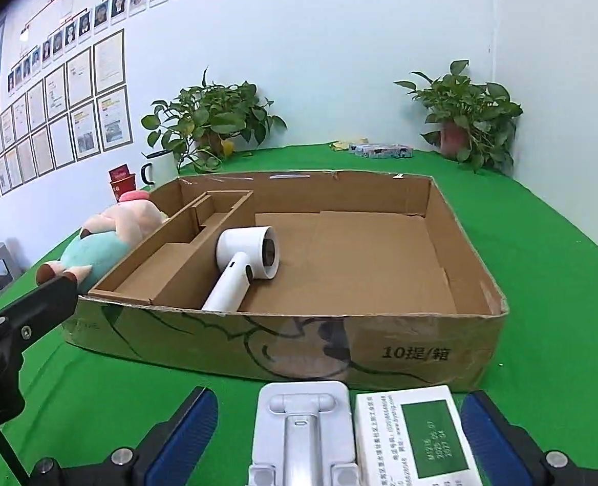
distance from camera to the box near 387,350	0.182m
the box near 387,350 to pixel 295,261 straight line	0.205m
the green label near 423,468 depth estimate	0.115m
farther from camera (the white folding phone stand near 302,452 vs pixel 295,261)	pixel 295,261
viewer distance to pixel 471,121	0.841m
camera range to pixel 452,139	0.961m
further back: pixel 361,62 or pixel 324,319	pixel 361,62
